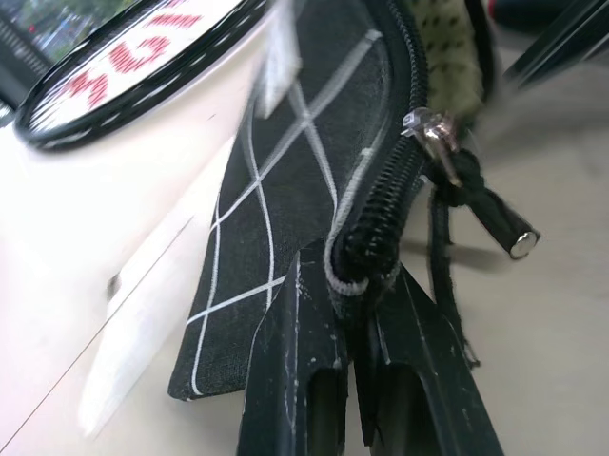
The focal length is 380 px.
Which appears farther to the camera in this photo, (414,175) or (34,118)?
(34,118)

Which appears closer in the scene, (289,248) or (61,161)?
(289,248)

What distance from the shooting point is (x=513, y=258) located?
0.119 meters

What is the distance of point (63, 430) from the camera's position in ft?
0.503

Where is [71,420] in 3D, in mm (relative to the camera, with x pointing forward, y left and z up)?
(155, 98, -81)

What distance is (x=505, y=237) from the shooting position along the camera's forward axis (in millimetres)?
94

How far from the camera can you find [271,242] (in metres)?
0.129

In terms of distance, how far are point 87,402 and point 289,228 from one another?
0.121 m

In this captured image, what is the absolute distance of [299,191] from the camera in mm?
122

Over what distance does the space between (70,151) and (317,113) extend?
279 millimetres

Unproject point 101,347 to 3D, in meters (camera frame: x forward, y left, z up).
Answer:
(0.173, 0.095, -0.056)

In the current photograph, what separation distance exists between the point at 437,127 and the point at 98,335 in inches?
7.01

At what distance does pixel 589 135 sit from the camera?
13.6 cm

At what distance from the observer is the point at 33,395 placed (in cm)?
17.1

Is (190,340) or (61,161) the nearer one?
(190,340)

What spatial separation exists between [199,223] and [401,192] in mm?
148

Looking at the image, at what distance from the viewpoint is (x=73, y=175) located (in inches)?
11.26

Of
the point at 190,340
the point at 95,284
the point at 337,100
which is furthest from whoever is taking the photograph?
the point at 95,284

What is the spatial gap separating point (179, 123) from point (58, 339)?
16.1cm

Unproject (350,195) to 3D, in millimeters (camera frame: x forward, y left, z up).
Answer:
(68, -8, 6)

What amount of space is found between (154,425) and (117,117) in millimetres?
238

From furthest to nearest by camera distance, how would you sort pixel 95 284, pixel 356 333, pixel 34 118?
pixel 34 118, pixel 95 284, pixel 356 333

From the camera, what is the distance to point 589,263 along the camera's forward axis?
111mm
